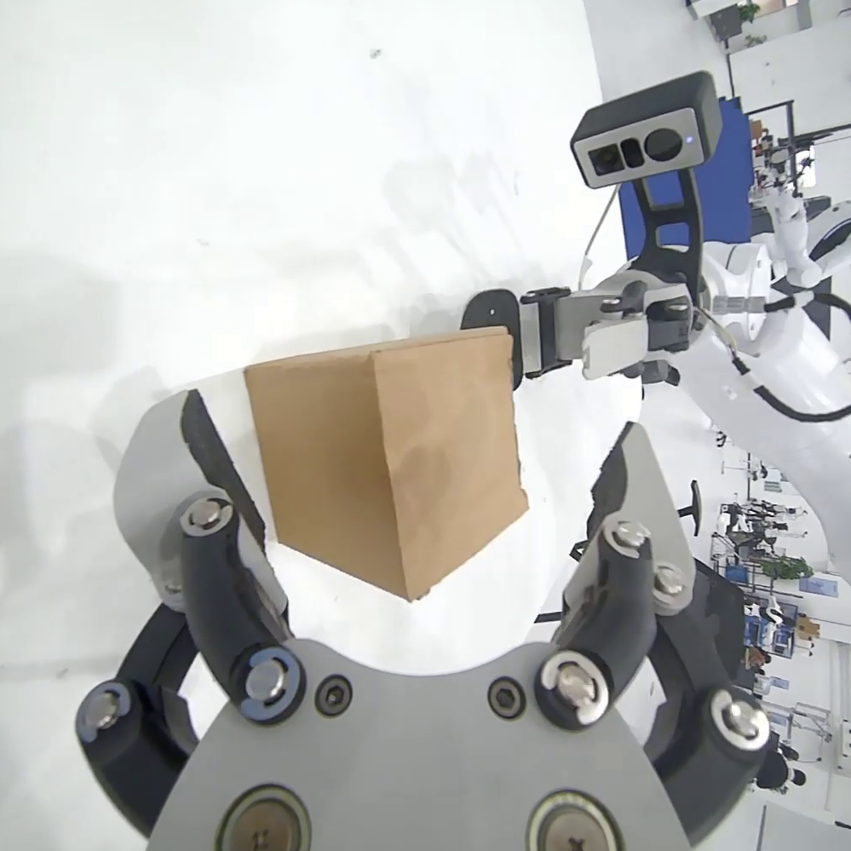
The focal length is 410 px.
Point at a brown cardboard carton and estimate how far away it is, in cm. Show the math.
Position in the image: (388, 447)
Endpoints: (376, 344), (415, 599)
Span in the image = sqrt((415 - 376)**2 + (599 - 344)**2) = 258 px
Physical span ~ 8.1 cm
Distance = focal length * physical span / span in the image = 410 * 8.1 / 258 = 12.9 cm
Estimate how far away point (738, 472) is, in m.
6.364
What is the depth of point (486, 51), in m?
0.303
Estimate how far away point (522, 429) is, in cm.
35.4
